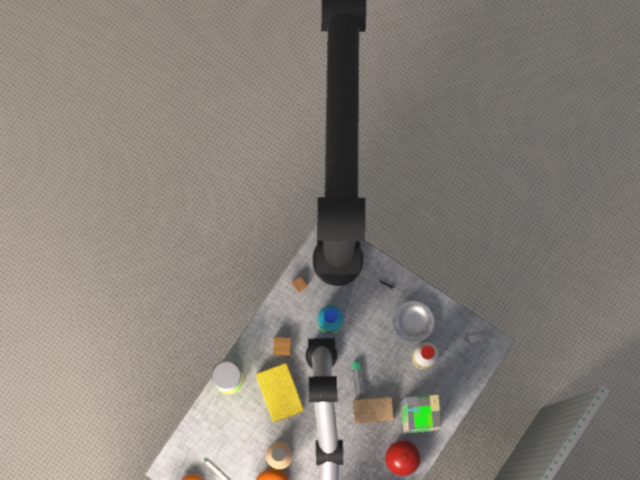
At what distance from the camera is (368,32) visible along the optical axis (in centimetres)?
483.5

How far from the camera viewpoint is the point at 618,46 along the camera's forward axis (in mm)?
4831

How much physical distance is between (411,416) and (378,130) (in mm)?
1418

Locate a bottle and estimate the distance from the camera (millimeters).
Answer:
(425, 355), 3639 millimeters

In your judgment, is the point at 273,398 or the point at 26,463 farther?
the point at 26,463

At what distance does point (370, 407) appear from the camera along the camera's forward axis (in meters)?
3.731

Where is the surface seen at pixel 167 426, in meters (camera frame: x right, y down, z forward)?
(-0.420, 0.514, 4.668)

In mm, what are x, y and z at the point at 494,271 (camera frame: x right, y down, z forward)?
(487, 88, 4734)

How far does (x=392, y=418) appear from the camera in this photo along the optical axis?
3727mm

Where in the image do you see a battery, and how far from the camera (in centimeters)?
(358, 378), 375.6 centimeters

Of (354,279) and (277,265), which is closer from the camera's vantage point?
(354,279)

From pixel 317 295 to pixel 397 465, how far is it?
423mm

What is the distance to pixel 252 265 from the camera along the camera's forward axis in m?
4.734

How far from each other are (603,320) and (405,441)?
3.924 feet

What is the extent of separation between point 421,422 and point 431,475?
3.739 ft

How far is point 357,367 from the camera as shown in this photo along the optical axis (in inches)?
148.02

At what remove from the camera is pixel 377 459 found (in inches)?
147.67

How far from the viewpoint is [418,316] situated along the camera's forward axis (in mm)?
3794
